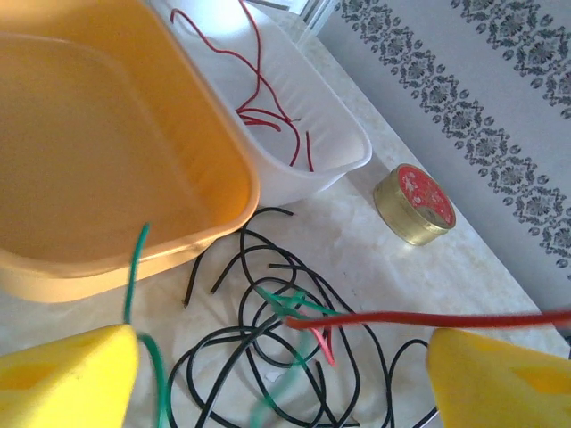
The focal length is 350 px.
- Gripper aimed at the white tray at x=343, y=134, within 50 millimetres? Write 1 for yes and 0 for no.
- 0
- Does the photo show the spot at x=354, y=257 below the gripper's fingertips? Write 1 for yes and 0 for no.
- 0.
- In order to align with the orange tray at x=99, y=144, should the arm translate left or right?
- Left.
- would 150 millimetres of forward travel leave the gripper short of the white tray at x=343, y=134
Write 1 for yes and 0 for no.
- 1
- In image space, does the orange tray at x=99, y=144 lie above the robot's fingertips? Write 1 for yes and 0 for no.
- 1.
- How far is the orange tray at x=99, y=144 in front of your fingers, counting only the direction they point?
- 189 millimetres.
